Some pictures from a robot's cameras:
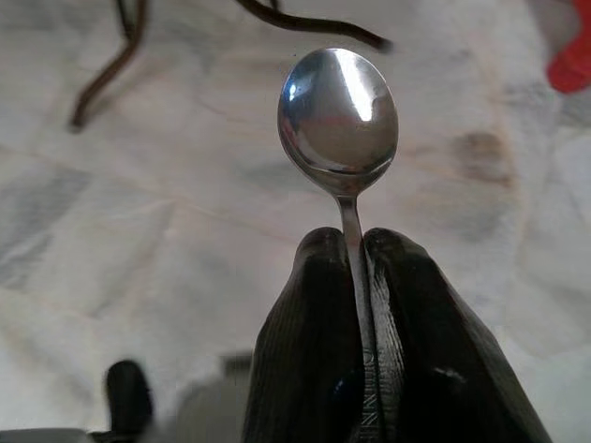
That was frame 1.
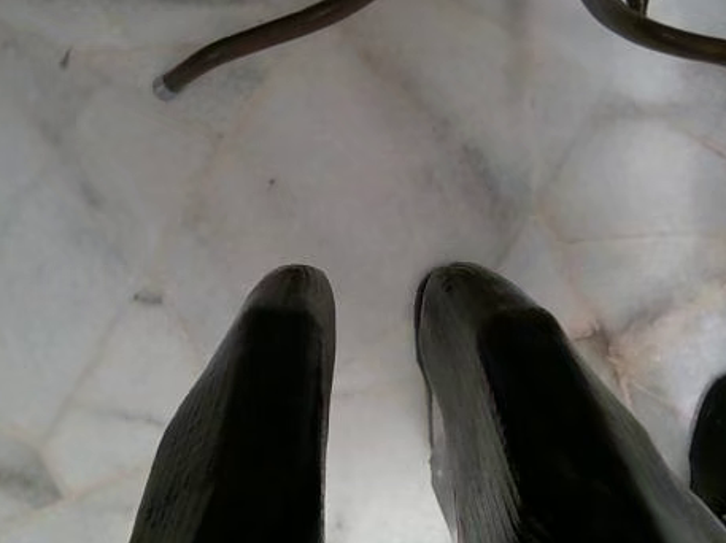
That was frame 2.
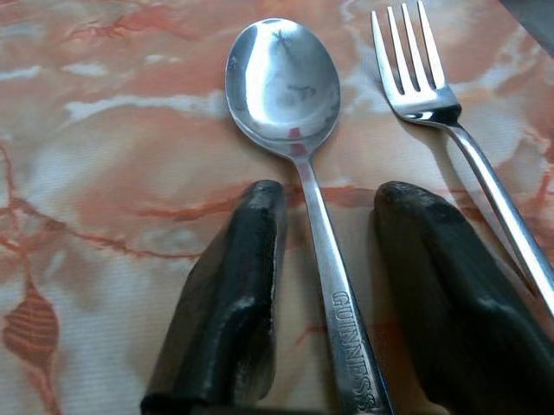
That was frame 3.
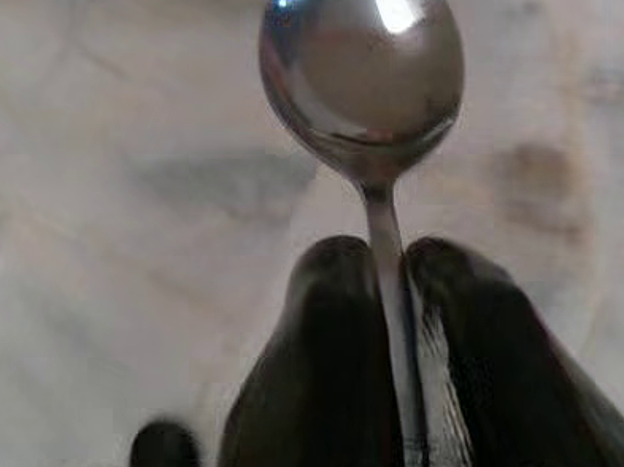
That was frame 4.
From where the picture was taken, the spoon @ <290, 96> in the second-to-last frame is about 4.6 inches away.
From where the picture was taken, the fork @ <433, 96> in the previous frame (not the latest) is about 4.9 inches away.
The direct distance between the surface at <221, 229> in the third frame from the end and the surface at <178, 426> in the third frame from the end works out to 24.8 inches.
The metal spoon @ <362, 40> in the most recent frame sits 4.4 inches from the camera.
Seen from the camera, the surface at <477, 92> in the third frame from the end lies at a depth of 26.6 inches.
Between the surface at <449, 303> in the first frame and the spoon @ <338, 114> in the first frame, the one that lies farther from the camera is the spoon @ <338, 114> in the first frame.
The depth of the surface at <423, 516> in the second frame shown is 26.5 inches.
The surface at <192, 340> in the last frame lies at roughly 25.9 inches from the camera.
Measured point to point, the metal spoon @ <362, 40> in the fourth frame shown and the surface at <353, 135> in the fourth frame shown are 0.7 inches apart.
